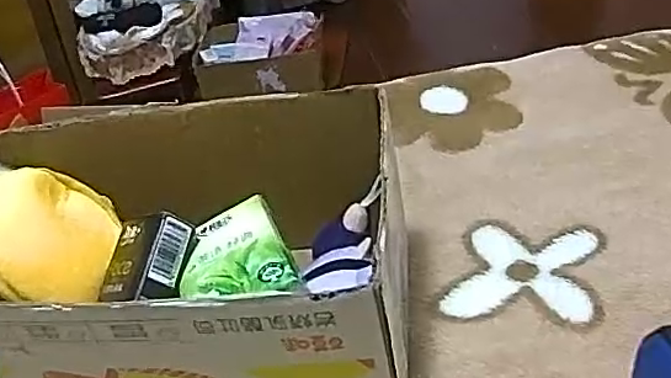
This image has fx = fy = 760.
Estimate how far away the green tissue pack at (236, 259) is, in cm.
33.8
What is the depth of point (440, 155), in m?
0.50
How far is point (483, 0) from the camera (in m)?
1.78
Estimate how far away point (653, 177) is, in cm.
43.8
